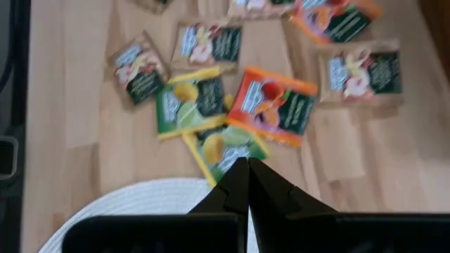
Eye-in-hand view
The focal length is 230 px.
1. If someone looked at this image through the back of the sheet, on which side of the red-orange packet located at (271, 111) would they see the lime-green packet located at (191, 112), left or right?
right
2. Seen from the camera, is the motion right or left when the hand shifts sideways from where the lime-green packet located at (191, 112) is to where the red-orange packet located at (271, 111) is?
right
